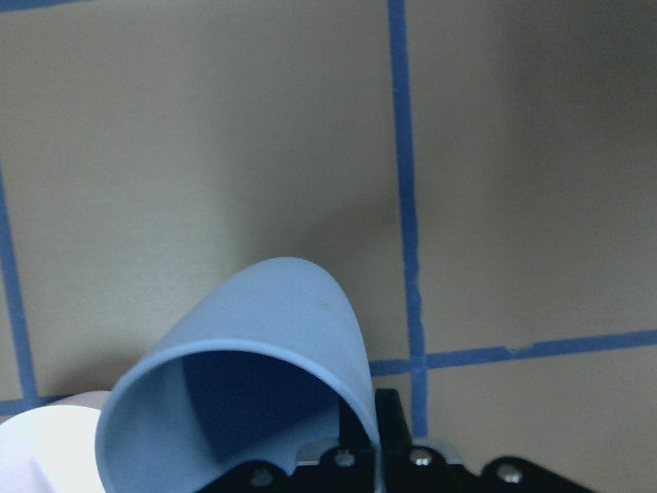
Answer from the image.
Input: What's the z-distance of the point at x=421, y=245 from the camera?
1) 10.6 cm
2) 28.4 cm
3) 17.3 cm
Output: 2) 28.4 cm
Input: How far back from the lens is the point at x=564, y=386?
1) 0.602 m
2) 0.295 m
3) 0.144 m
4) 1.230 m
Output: 2) 0.295 m
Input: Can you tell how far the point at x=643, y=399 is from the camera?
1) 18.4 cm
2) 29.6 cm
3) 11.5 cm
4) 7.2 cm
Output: 2) 29.6 cm
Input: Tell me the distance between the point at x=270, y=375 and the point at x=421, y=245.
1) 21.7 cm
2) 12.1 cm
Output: 2) 12.1 cm
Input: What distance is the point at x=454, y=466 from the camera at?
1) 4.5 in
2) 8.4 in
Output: 1) 4.5 in
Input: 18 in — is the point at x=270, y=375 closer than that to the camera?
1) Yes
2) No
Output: 1) Yes
